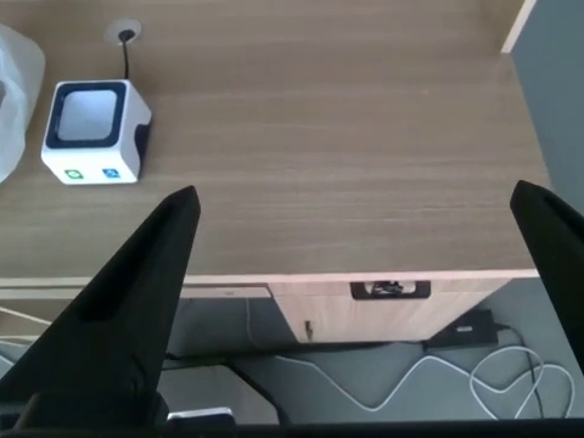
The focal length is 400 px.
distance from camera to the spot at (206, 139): 20.0 in
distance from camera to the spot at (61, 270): 17.2 in
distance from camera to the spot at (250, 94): 21.3 in
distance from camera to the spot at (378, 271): 16.3 in
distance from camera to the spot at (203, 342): 41.7 in
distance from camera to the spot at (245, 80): 21.7 in
